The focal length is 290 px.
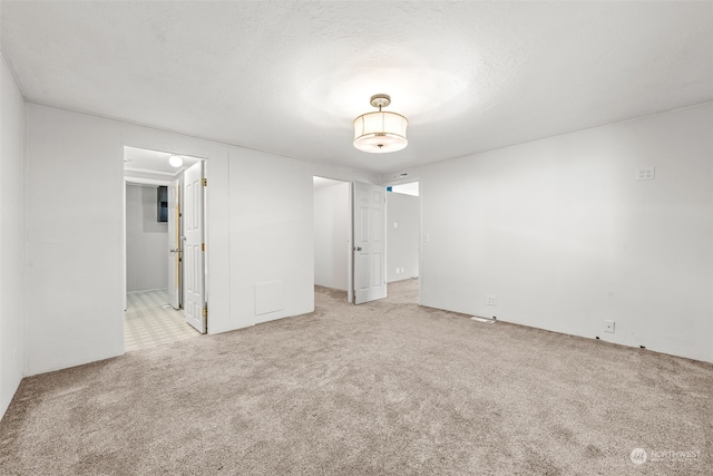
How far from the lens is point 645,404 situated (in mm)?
2102

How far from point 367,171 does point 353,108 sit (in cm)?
278

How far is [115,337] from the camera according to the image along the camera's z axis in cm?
302

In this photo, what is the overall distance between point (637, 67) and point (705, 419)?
2.47 m

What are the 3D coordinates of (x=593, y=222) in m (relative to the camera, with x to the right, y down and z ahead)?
(2.76, -0.18, 3.42)

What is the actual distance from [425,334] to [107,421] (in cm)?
300

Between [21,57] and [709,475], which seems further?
[21,57]

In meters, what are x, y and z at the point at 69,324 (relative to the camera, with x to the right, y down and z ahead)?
(-2.72, 0.82, 2.79)

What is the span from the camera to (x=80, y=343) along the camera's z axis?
9.29 feet

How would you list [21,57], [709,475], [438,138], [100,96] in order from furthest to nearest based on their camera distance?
[438,138], [100,96], [21,57], [709,475]

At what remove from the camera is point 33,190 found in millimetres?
2633

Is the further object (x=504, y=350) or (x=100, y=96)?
(x=504, y=350)

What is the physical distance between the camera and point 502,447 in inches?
66.2

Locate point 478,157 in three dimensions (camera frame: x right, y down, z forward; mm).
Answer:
(1838, -1209, 4434)

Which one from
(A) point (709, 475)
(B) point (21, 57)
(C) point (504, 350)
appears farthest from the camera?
(C) point (504, 350)

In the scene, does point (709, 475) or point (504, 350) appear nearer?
point (709, 475)

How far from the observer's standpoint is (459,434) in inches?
70.6

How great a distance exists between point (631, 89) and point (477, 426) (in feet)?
9.82

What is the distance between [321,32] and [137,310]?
527cm

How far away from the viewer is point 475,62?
2090mm

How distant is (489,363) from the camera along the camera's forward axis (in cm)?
279

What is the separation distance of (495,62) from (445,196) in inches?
112

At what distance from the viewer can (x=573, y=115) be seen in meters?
3.05
